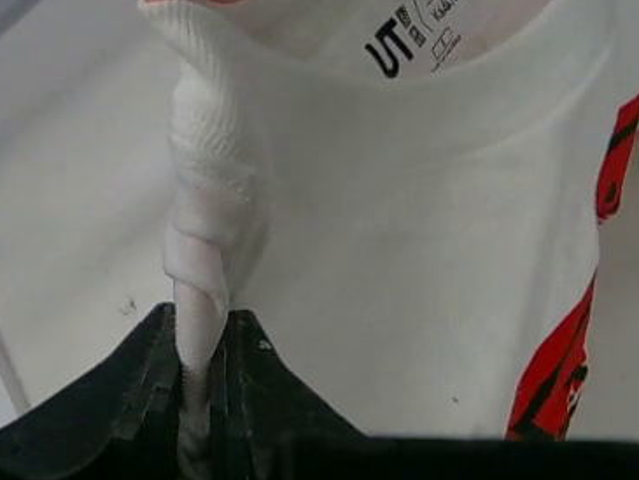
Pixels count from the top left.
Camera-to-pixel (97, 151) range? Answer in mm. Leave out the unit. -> 524
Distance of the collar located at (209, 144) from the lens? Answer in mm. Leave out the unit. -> 114
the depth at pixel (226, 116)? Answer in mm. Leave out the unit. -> 115
